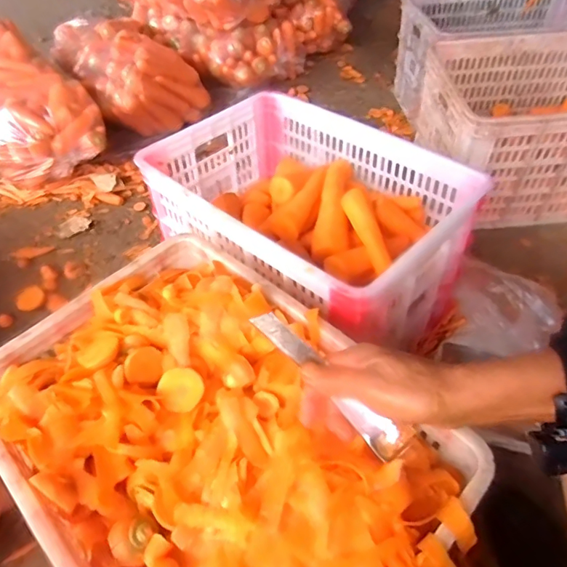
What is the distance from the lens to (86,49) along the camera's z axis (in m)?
1.279

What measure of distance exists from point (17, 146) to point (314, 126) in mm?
697

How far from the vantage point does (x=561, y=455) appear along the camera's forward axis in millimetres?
384

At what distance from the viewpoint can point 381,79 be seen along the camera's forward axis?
5.062ft

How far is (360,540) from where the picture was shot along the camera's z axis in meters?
0.432

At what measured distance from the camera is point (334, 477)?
46.3 centimetres

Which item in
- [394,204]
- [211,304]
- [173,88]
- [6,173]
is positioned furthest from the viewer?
[173,88]

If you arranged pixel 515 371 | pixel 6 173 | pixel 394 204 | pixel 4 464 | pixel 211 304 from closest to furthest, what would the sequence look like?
pixel 515 371 → pixel 4 464 → pixel 211 304 → pixel 394 204 → pixel 6 173

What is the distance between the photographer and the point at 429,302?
81.3cm

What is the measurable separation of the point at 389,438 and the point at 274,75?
1263 millimetres

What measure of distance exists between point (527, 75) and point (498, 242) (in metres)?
0.464

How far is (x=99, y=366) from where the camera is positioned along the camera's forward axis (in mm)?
577

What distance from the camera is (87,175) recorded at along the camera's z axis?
124.4 cm

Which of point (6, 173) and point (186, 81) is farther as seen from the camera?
point (186, 81)

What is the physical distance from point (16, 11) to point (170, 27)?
1.015 m

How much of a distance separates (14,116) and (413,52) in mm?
1006

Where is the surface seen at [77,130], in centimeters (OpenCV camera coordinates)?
(-49.1, -36.5, 113.9)

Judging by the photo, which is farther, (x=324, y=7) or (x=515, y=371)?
(x=324, y=7)

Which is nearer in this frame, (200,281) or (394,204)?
(200,281)

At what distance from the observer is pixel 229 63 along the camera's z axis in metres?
1.391

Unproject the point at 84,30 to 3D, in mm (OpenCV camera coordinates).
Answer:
(-558, -709, 1331)

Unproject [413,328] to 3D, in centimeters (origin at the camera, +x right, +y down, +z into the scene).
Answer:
(21.7, 7.4, 81.6)

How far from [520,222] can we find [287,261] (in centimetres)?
69.7
